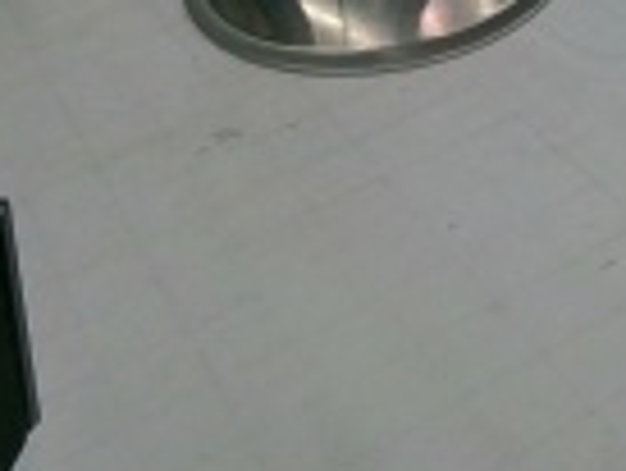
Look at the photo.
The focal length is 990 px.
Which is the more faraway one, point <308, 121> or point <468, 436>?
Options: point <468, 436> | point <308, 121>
point <308, 121>
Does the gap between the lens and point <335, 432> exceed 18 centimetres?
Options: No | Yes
Yes
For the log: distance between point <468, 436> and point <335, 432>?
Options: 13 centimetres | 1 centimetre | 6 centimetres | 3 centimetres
3 centimetres
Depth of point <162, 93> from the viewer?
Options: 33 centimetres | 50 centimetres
33 centimetres
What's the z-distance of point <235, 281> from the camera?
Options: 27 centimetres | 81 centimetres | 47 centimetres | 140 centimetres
27 centimetres
